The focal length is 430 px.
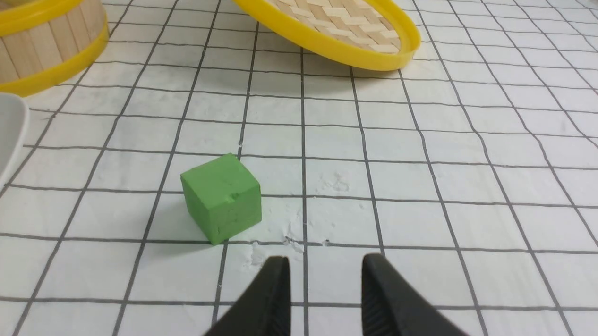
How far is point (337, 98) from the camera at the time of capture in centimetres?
37.6

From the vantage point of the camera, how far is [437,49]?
449mm

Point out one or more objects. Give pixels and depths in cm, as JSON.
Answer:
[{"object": "green cube", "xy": [220, 199], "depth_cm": 24.0}, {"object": "basket", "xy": [44, 41], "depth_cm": 34.9}]

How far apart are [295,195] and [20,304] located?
0.548ft

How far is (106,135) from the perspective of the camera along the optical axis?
1.074ft

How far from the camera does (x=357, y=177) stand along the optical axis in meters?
0.306

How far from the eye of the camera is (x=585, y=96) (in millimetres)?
395

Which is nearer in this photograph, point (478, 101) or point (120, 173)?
point (120, 173)

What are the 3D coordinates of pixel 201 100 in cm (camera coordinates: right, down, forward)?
(-8.2, -5.7, 36.5)

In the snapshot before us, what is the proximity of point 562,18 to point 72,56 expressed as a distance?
0.543 metres

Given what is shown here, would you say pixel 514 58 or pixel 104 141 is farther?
pixel 514 58

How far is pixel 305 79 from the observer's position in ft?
1.298

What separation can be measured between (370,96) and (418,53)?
100 mm

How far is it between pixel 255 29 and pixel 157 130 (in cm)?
18.6

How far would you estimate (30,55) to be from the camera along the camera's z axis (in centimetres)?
34.6

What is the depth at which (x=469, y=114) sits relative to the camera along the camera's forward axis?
367 mm

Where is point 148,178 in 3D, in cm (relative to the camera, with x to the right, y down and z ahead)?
(-10.4, 0.7, 29.8)

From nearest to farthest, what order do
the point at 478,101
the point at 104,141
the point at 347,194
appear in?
the point at 347,194 < the point at 104,141 < the point at 478,101
